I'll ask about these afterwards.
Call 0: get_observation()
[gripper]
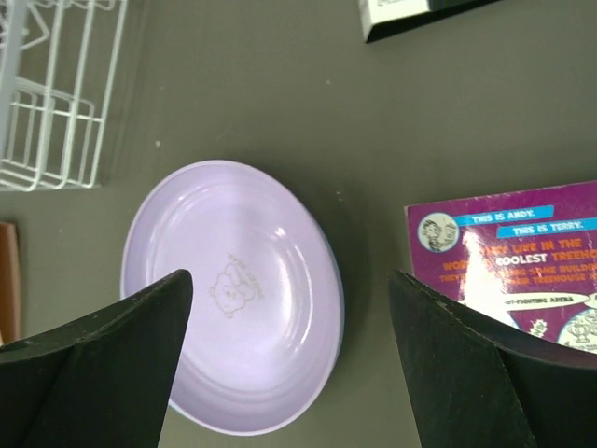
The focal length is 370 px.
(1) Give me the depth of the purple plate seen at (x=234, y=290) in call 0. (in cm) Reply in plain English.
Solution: Seen from the camera, the purple plate seen at (x=234, y=290) in call 0 lies at a depth of 28.7 cm.
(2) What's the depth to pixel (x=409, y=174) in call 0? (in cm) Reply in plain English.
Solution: Pixel (x=409, y=174) in call 0 is at a depth of 24.9 cm.
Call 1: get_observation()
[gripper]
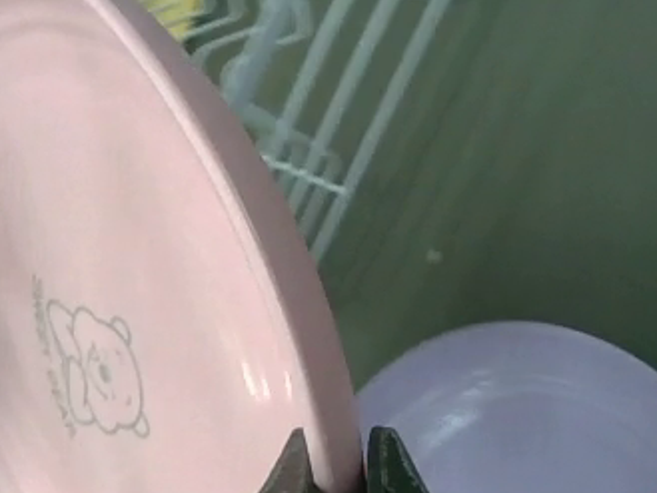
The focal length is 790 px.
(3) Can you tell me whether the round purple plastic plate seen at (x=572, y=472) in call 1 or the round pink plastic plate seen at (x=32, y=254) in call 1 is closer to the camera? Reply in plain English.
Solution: In the comparison between the round purple plastic plate seen at (x=572, y=472) in call 1 and the round pink plastic plate seen at (x=32, y=254) in call 1, the closer to the camera is the round pink plastic plate.
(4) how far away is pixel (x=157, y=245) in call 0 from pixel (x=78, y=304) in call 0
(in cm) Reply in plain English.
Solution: The vector from pixel (x=78, y=304) in call 0 to pixel (x=157, y=245) in call 0 has a length of 14.2 cm.
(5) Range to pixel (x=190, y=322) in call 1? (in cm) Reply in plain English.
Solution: The z-distance from the camera to pixel (x=190, y=322) in call 1 is 16.9 cm.
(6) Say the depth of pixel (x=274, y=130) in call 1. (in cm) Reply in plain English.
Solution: The depth of pixel (x=274, y=130) in call 1 is 45.5 cm.
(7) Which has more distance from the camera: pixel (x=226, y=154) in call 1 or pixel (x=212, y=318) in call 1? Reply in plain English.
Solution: Between pixel (x=226, y=154) in call 1 and pixel (x=212, y=318) in call 1, the one that lies farther from the camera is pixel (x=212, y=318) in call 1.
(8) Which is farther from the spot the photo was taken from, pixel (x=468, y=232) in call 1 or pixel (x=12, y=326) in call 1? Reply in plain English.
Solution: Between pixel (x=468, y=232) in call 1 and pixel (x=12, y=326) in call 1, the object deeper in the scene is pixel (x=468, y=232) in call 1.
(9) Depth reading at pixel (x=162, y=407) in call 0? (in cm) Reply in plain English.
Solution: The camera is separated from pixel (x=162, y=407) in call 0 by 11.5 cm.
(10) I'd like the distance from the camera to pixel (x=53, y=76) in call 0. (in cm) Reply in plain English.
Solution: The z-distance from the camera to pixel (x=53, y=76) in call 0 is 38.8 cm.
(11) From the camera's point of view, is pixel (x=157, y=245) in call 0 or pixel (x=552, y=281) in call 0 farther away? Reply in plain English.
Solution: Between pixel (x=552, y=281) in call 0 and pixel (x=157, y=245) in call 0, the more distant from the lens is pixel (x=157, y=245) in call 0.
